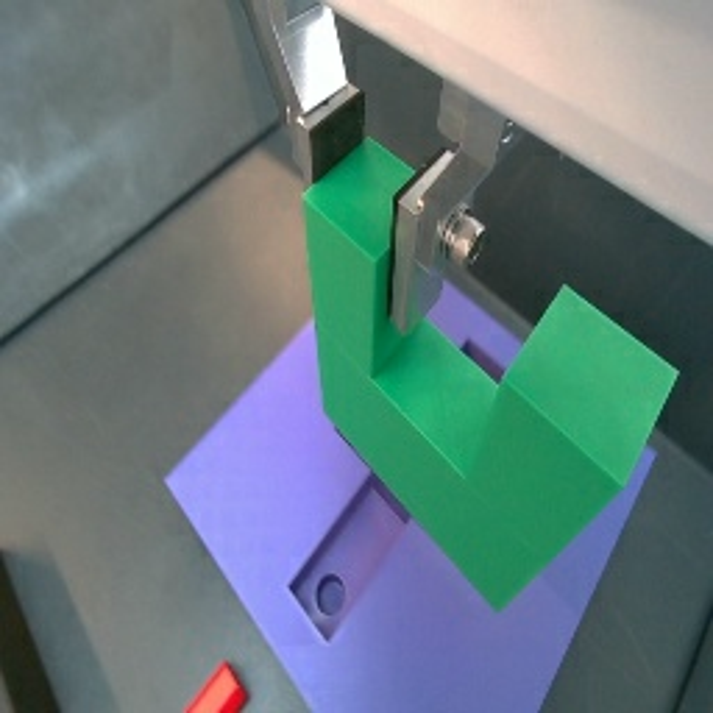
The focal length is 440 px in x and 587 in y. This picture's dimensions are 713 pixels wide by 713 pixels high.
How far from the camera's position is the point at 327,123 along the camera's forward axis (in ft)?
0.430

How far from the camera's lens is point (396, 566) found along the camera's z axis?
0.847 feet

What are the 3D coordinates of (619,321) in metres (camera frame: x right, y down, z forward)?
(0.210, -0.020, 0.334)

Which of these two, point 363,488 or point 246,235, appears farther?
point 246,235

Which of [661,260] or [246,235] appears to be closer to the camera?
[661,260]

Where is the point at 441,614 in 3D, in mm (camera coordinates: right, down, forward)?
(53, 110, 246)

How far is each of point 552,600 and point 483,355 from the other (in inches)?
5.19

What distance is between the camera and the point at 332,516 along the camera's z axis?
273mm

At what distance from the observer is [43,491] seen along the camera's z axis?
346 mm

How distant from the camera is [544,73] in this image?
65mm

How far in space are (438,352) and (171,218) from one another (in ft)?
1.308

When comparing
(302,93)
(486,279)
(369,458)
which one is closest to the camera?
(302,93)

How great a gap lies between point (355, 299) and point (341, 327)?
1.9 cm

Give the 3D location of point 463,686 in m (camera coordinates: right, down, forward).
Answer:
(0.062, 0.133, 0.230)

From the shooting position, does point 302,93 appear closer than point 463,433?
Yes

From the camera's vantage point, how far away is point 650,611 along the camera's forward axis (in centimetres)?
29.0

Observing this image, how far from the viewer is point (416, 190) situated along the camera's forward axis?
0.115m

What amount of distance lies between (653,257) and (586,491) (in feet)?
0.825

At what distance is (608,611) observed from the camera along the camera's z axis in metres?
0.291

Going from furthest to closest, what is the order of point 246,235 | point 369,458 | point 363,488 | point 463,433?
point 246,235 → point 363,488 → point 369,458 → point 463,433

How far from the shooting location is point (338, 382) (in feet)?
0.609

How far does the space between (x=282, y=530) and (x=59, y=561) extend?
0.186 m

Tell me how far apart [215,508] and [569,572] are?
0.217 metres
